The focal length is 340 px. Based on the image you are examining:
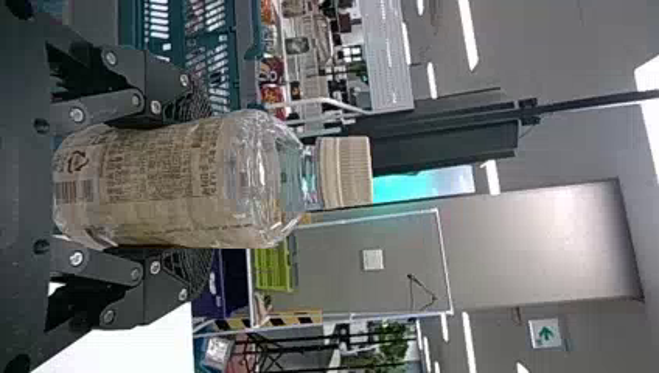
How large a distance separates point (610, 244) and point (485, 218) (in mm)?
725

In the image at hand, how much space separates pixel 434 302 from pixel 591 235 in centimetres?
102.6

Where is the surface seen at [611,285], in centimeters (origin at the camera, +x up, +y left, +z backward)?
(-58.8, -162.4, -196.1)

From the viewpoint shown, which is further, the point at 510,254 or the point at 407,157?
the point at 510,254

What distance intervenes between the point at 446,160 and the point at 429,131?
0.175 meters

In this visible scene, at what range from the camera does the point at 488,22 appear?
3.730 m

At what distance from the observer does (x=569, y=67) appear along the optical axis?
2456 millimetres

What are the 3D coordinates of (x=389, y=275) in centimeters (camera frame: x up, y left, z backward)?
(-57.5, -34.7, -213.7)

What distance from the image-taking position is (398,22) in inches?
62.59

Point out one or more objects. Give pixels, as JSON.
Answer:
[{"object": "bottle", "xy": [154, 182]}]

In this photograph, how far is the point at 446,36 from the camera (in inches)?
202.06

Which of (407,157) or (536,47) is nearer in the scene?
(407,157)

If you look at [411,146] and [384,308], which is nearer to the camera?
[411,146]

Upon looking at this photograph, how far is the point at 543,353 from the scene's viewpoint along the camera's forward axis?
109.33 inches

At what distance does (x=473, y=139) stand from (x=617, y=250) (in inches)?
51.60

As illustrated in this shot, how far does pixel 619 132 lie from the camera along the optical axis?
2033mm

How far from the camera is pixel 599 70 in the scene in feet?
7.129

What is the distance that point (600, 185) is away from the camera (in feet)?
6.745
